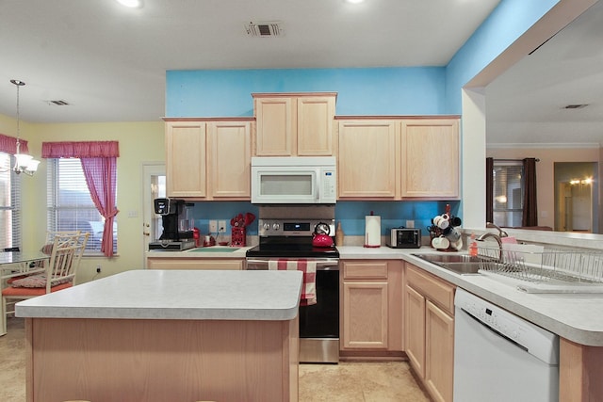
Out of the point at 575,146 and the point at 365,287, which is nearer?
the point at 365,287

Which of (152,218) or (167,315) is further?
(152,218)

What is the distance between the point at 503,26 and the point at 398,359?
2.53m

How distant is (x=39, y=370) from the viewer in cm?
97

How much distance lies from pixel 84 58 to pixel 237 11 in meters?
1.67

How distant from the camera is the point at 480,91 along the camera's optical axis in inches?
106

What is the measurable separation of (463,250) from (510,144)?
14.5 feet

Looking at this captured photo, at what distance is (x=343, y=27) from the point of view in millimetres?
2391

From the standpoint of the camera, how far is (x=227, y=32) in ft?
8.07

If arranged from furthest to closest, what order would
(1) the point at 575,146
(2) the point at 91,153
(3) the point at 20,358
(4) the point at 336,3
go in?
(1) the point at 575,146 > (2) the point at 91,153 > (3) the point at 20,358 > (4) the point at 336,3

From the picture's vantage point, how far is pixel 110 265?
4891mm

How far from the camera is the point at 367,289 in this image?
248cm

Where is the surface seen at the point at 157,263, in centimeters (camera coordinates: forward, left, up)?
(262, 121, -52)

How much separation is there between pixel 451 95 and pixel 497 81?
94 centimetres

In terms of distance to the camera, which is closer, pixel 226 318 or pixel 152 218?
pixel 226 318

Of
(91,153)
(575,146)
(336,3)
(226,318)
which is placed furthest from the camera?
(575,146)

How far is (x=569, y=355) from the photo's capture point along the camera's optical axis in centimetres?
88

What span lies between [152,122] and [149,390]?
187 inches

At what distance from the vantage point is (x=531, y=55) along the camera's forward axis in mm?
2740

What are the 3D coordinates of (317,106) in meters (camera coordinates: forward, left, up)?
(2.76, -0.14, 0.84)

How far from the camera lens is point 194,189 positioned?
2875 mm

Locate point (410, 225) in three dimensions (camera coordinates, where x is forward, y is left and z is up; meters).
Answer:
(3.02, -1.06, -0.24)

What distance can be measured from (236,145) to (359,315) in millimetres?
1808
